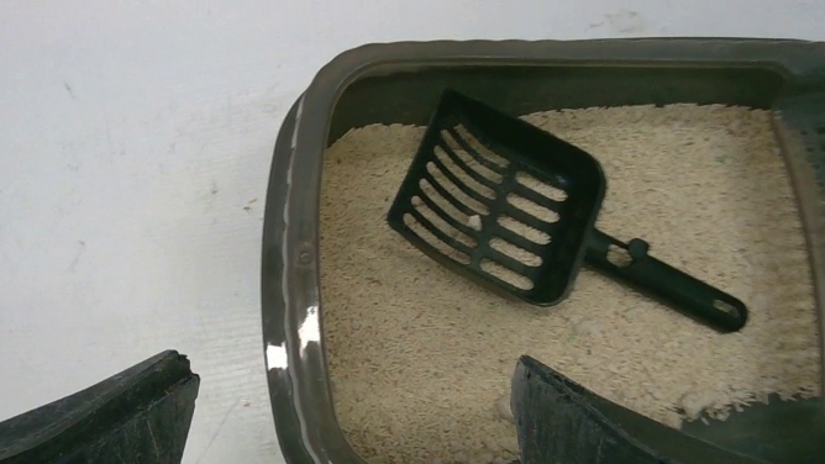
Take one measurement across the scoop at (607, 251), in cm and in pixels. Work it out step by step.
True span ~ 22.2 cm
Edge pixels: (414, 160), (747, 317)
Span in the image = sqrt((747 - 414)**2 + (317 - 160)**2) = 368 px
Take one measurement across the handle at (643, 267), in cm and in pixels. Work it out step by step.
True span ~ 10.8 cm
Edge pixels: (588, 239), (747, 319)
Span in the image = sqrt((747 - 588)**2 + (319 - 239)**2) = 178 px
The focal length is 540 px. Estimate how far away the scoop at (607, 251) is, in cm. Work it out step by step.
Depth = focal length * true span / span in the image = 540 * 22.2 / 368 = 32.6 cm
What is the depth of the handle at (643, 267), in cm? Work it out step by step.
Depth = focal length * true span / span in the image = 540 * 10.8 / 178 = 32.8 cm
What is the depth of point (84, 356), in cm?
34.8
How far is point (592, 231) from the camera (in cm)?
31.7
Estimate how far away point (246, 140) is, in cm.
36.8
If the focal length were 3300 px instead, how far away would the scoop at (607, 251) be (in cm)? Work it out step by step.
Depth = focal length * true span / span in the image = 3300 * 22.2 / 368 = 199.1 cm
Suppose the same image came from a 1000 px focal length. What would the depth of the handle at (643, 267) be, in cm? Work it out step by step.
Depth = focal length * true span / span in the image = 1000 * 10.8 / 178 = 60.7 cm
